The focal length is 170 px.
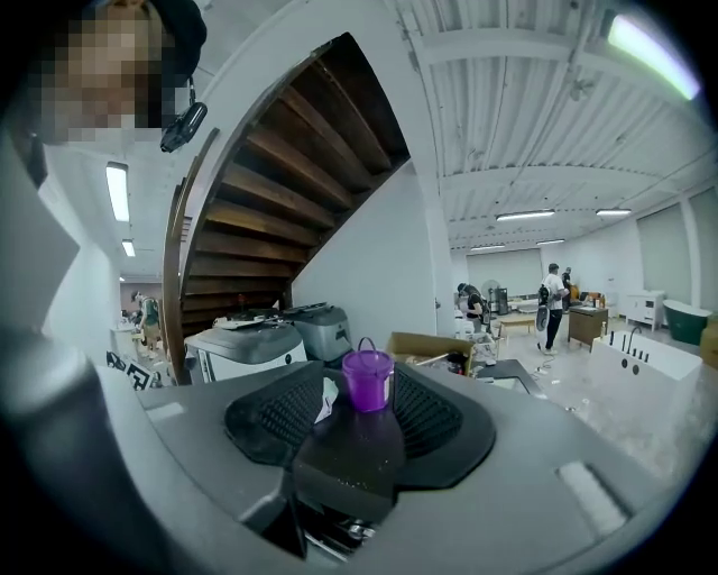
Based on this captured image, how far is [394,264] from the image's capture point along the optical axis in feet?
5.131

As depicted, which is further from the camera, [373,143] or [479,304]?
[479,304]

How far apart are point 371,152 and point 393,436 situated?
68.45 inches

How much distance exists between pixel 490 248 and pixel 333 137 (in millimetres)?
5429

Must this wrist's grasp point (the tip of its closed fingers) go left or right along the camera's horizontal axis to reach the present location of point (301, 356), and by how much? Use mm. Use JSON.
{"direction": "left", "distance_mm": 337}

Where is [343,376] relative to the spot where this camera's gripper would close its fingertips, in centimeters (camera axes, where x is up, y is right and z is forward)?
(-39.5, -6.4, 62.3)

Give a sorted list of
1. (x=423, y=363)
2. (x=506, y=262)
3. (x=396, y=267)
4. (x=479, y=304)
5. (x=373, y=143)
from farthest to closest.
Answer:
(x=506, y=262)
(x=479, y=304)
(x=396, y=267)
(x=373, y=143)
(x=423, y=363)

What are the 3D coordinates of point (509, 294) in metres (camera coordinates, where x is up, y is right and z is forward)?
(-0.468, 5.225, 4.712)

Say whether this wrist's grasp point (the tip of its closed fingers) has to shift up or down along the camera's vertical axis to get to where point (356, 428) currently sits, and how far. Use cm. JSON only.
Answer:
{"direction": "down", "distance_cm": 38.6}

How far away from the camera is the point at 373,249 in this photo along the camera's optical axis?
163.6 cm

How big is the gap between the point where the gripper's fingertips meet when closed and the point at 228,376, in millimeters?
848

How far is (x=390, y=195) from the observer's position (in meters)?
1.536

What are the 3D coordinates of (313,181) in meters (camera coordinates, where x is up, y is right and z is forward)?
(0.748, -0.340, 1.137)

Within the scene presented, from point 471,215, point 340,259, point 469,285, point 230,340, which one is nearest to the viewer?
point 230,340

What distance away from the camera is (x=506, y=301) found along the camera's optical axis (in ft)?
15.599

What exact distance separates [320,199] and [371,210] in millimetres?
517

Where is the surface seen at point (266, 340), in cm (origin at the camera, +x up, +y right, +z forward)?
(-28.5, -44.4, 72.7)

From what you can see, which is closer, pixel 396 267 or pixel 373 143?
pixel 373 143

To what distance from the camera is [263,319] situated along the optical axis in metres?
0.846

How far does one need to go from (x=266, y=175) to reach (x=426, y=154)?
130.5cm

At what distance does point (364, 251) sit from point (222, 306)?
1.680 m

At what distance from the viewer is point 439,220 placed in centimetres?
185.5

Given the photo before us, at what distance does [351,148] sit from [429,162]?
0.721 meters

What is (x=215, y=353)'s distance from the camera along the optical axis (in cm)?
60.8

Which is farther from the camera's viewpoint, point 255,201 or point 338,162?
point 338,162

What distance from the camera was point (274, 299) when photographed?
2.178 meters

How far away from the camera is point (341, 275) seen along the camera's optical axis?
179.2 centimetres
